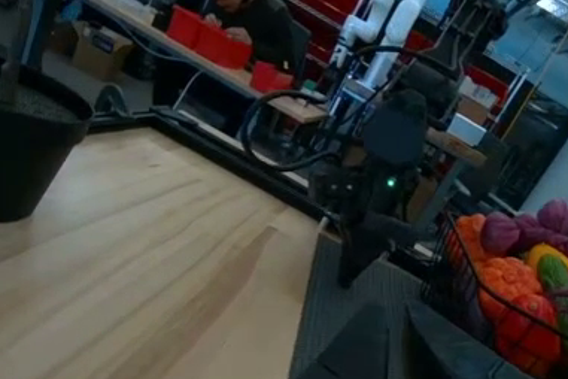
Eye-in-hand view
### L/R offset to the red pepper seen at x=525, y=340 from the tips?
right: 0.160 m

### Vertically, in the gripper's view, how far is the red pepper seen at x=525, y=340 from the jaws' center line?
down: 0.201 m

### How far does the hand have to reach forward to get level with the red pepper seen at x=525, y=340?
0.324 m

